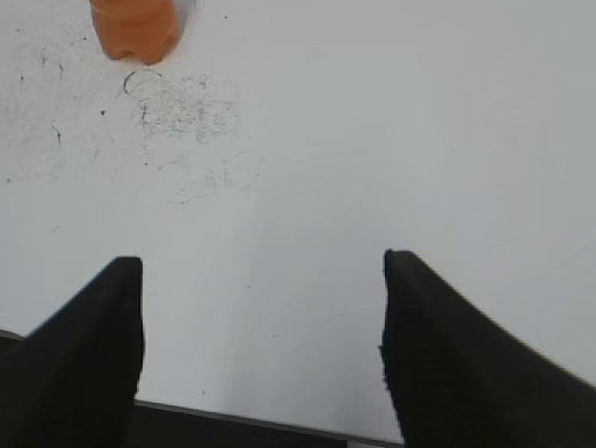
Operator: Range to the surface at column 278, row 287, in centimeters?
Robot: 34.5 cm
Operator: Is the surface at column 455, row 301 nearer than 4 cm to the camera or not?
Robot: no
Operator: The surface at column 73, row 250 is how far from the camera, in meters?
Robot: 0.344 m
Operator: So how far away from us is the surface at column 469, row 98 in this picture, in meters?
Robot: 0.428 m
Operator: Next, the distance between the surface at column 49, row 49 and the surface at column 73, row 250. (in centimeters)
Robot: 17.4 cm
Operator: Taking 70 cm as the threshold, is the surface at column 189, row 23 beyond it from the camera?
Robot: no
